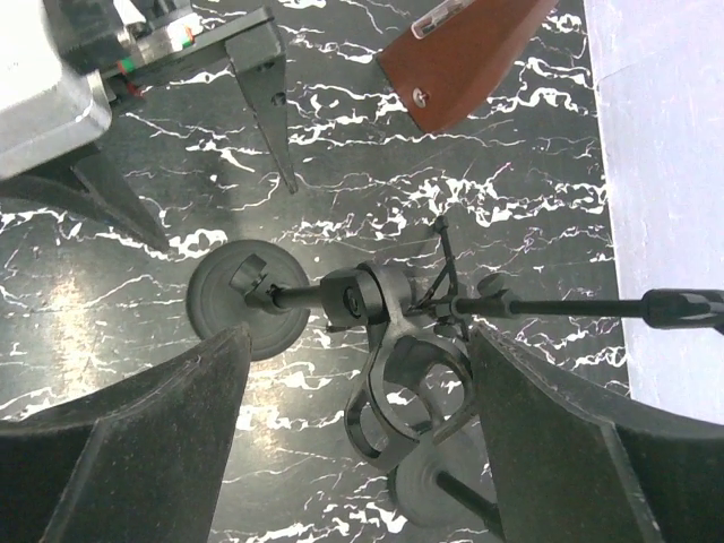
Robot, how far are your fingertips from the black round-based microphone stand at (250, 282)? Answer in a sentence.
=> The Euclidean distance from the gripper fingertips to the black round-based microphone stand at (250, 282) is 15.7 centimetres.
